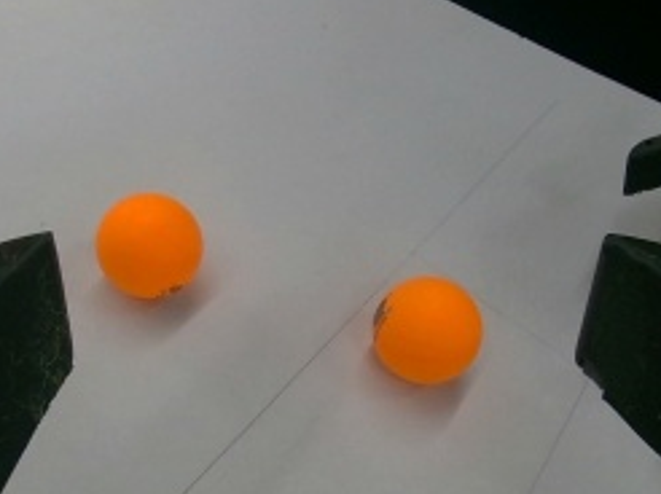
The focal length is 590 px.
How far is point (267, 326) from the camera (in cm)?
23.5
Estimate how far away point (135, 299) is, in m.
0.232
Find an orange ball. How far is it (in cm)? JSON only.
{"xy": [146, 237], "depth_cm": 20.5}
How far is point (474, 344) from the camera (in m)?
0.208
